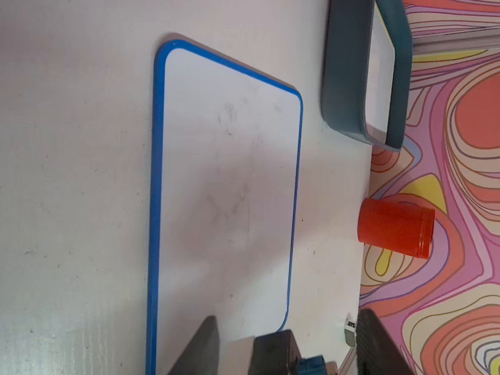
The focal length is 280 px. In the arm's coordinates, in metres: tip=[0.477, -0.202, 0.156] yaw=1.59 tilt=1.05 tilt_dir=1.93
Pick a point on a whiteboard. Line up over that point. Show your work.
Whiteboard: at (225, 114)
Where the gripper would land: (80, 244)
Gap right in the image ≈ 0.126 m
Gap up in the image ≈ 0.073 m
Image right, in the arm's axes = (cos(yaw), sin(yaw)) = (cos(1.59), sin(1.59)) = (-0.019, 1.000)
Image up, in the arm's axes = (-sin(yaw), cos(yaw)) = (-1.000, -0.019)
Move = gap right × image right + gap up × image up = 0.126 × (-0.019, 1.000) + 0.073 × (-1.000, -0.019) = (-0.075, 0.125) m
Target = tip + move = (0.477, -0.202) + (-0.075, 0.125) = (0.402, -0.077) m
Distance to move = √((-0.075)² + 0.125²) = 0.146 m
Lined up already (within 0.02 m)? 0.146 ≥ 0.02, so no
